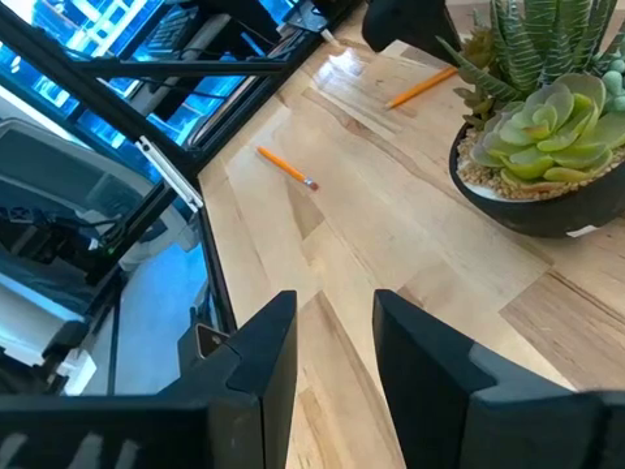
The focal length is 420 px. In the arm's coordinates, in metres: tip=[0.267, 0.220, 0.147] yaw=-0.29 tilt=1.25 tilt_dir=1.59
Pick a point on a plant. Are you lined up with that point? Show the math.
Plant: pixel (550, 138)
Going straight down, the gripper lands at: (554, 453)
Error right in the picture: about 0.066 m
Error up in the picture: about 0.107 m
Picture right, in the arm's axes = (cos(yaw), sin(yaw)) = (cos(-0.29), sin(-0.29)) = (0.958, -0.286)
Picture up, in the arm's axes = (-sin(yaw), cos(yaw)) = (0.286, 0.958)
Move = error right * picture right + error up * picture up = 0.066 * (0.958, -0.286) + 0.107 * (0.286, 0.958) = (0.094, 0.084) m
Goal = tip + move = (0.267, 0.220) + (0.094, 0.084) = (0.361, 0.304) m
Length of the move = sqrt(0.094^2 + 0.084^2) = 0.126 m
Lined up (within 0.02 m)? 0.126 >= 0.02, so no
